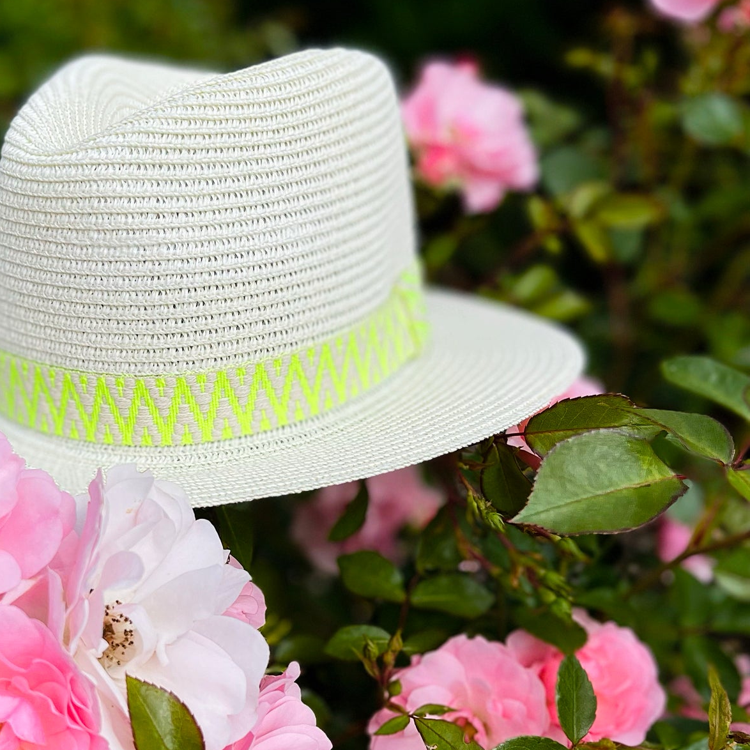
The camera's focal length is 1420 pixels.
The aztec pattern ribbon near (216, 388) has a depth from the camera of 58.0 cm.
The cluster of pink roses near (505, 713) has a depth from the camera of 54.4 cm.
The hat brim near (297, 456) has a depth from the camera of 57.4 cm.
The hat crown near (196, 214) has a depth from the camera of 56.0 cm.
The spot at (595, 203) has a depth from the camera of 77.8 cm.
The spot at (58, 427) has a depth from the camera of 60.3 cm.
